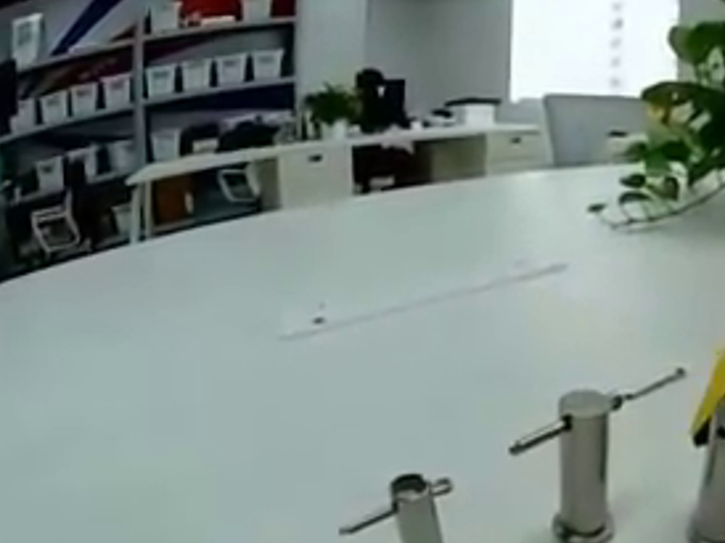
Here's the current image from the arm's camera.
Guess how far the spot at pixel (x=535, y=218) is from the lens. 2.5 feet
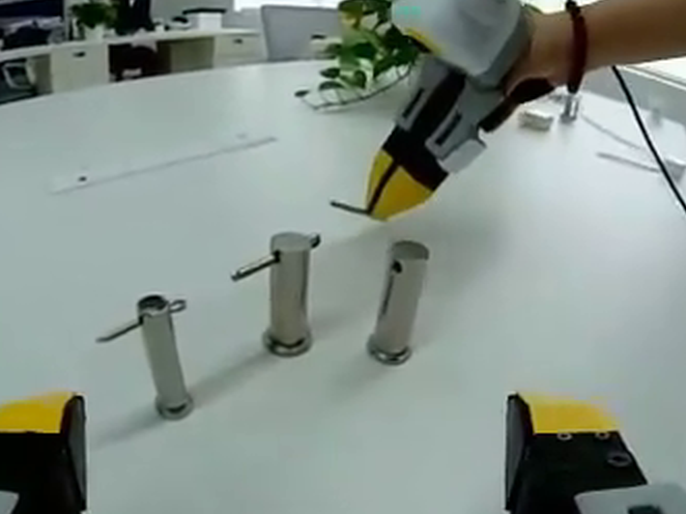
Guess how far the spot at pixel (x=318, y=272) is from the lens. 1.0 feet
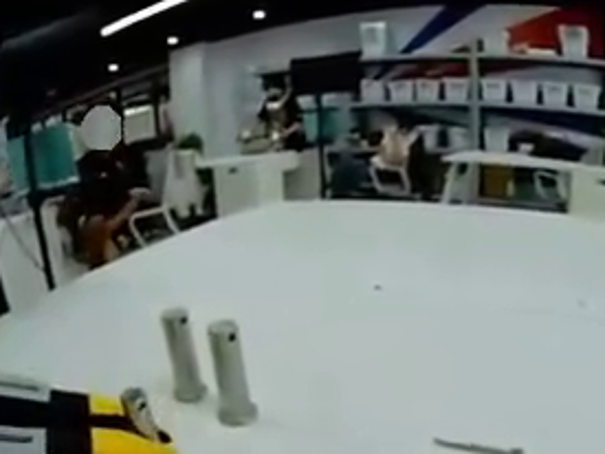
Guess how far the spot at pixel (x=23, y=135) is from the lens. 5.5 feet
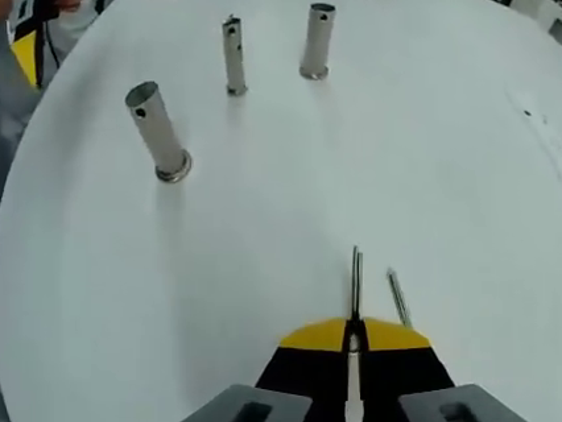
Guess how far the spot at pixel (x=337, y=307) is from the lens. 0.5 feet
